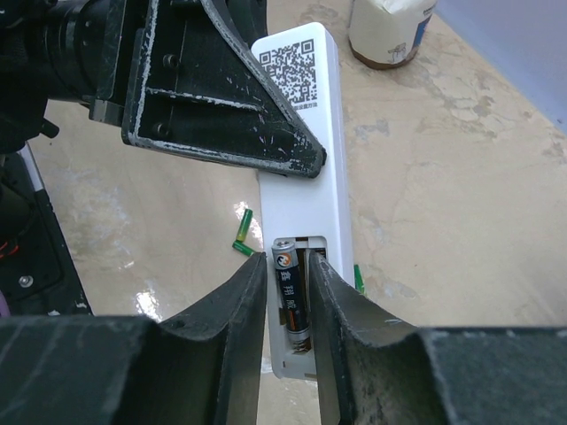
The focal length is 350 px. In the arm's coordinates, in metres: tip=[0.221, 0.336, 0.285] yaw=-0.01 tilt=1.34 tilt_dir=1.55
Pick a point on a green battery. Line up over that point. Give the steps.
Green battery: at (246, 219)
Going straight down, the gripper lands at: (287, 259)
Offset right in the image ≈ -0.041 m
Offset up in the image ≈ 0.144 m
Image right, in the arm's axes = (cos(yaw), sin(yaw)) = (cos(-0.01), sin(-0.01)) = (1.000, -0.010)
Image up, in the arm's axes = (-sin(yaw), cos(yaw)) = (0.010, 1.000)
Move = offset right × image right + offset up × image up = -0.041 × (1.000, -0.010) + 0.144 × (0.010, 1.000) = (-0.040, 0.144) m
Target = tip + move = (0.221, 0.336) + (-0.040, 0.144) = (0.181, 0.480) m
Length of the move = √((-0.040)² + 0.144²) = 0.149 m
Lined up before moving (within 0.02 m)? 0.149 ≥ 0.02, so no
